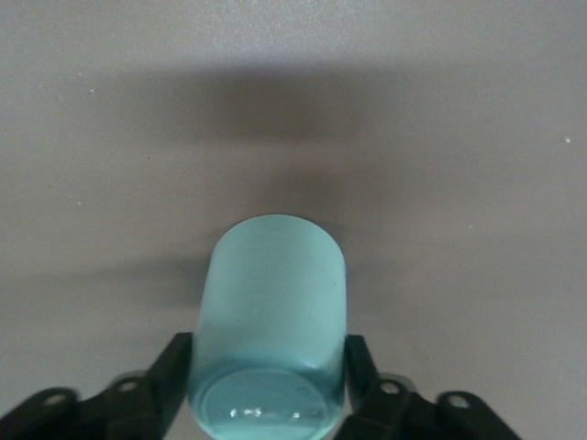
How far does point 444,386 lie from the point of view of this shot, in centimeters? 23.5 cm
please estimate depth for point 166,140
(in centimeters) 16.3 cm
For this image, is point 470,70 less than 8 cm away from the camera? no
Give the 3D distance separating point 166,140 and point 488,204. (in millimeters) 160 mm
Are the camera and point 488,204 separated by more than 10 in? no
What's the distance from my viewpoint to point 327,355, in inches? 5.0 in
